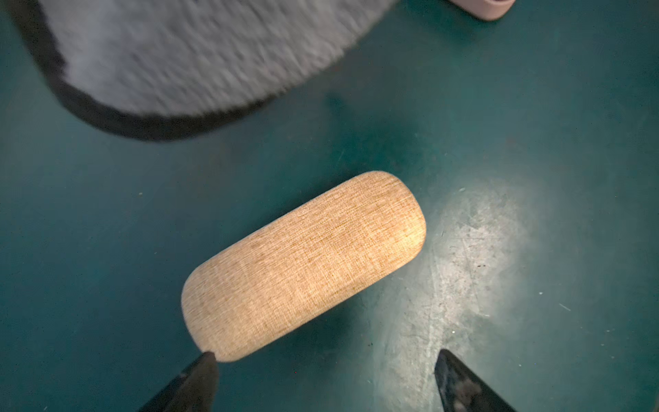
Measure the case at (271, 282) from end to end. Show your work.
Actual size: about 15.0 cm
Edge pixels: (188, 330), (415, 199)
Size in pixels = sqrt((415 - 188)^2 + (330 - 199)^2) = 262 px
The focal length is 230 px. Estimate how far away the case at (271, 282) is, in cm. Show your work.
Depth = focal length * actual size / size in pixels = 230 * 15.0 / 262 = 13.2 cm
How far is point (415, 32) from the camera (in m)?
0.185
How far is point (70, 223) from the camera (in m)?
0.189
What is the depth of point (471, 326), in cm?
15.6
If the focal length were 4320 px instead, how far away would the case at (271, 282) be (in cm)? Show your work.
Depth = focal length * actual size / size in pixels = 4320 * 15.0 / 262 = 247.3 cm
